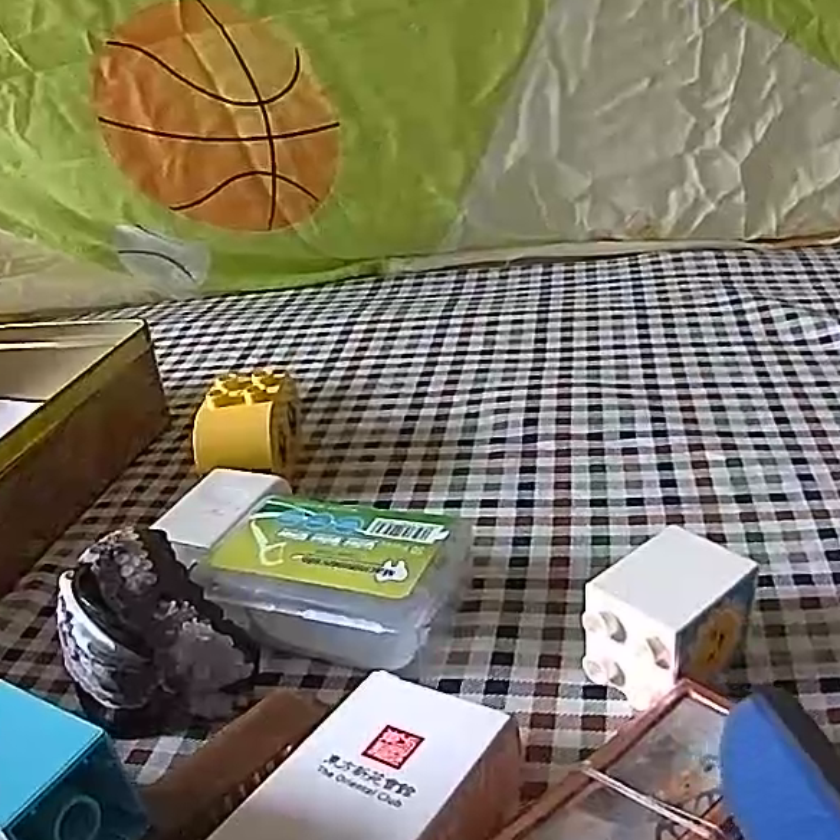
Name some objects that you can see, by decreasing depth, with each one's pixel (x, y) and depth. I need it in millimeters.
yellow toy block: [243, 420]; 344 mm
clear plastic box: [361, 586]; 250 mm
white toy block: [676, 607]; 210 mm

